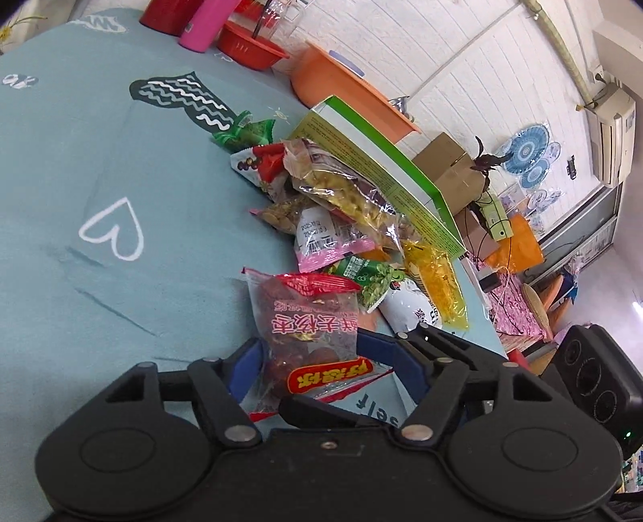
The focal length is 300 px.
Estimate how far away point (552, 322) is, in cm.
266.2
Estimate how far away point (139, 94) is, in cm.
22.2
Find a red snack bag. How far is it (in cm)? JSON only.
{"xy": [304, 314], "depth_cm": 15.1}
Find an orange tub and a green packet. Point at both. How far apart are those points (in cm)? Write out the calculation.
Orange tub: pixel (320, 76), depth ≈ 50.1 cm
Green packet: pixel (373, 276), depth ≈ 24.4 cm
Gap across the image ≈ 39.9 cm
Depth gap = 50.1 − 24.4 = 25.7 cm
Total distance = √(gap across the image² + depth gap²) = √(39.9² + 25.7²) = 47.5 cm
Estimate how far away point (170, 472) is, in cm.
4.3
